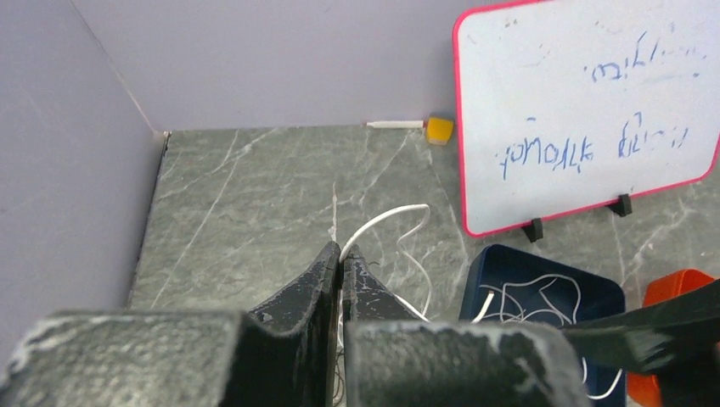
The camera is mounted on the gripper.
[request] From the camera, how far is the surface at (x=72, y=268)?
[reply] approximately 0.423 meters
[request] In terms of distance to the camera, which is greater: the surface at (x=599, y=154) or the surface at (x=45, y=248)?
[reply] the surface at (x=599, y=154)
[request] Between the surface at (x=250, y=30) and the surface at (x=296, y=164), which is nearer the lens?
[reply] the surface at (x=250, y=30)
